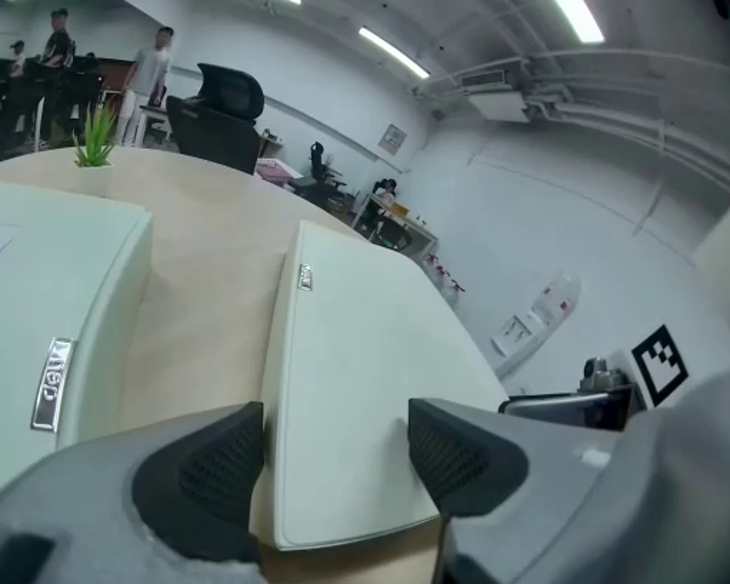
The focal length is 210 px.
Q: I'd like the distance from the camera to the spot at (306, 166). Roughly is fine.
A: It's 14 ft away.
Q: Along the optical axis, what's the offset from the spot at (177, 290) to the spot at (306, 139)? Roughly is fine.
A: By about 12 ft.
Q: In this image, is the spot at (485, 297) over 5 ft away from the camera?
A: yes
Q: Could you figure out which of the spot at (317, 212) and the spot at (505, 234) is farther away?
A: Farther: the spot at (505, 234)
Q: Compute the depth of the spot at (485, 279) in camera coordinates. Roughly is fine.
A: Approximately 8 ft.
Q: Not the pixel distance, the real one: how far is the spot at (177, 290) from the spot at (485, 297)? Roughly is fine.
A: Roughly 9 ft.
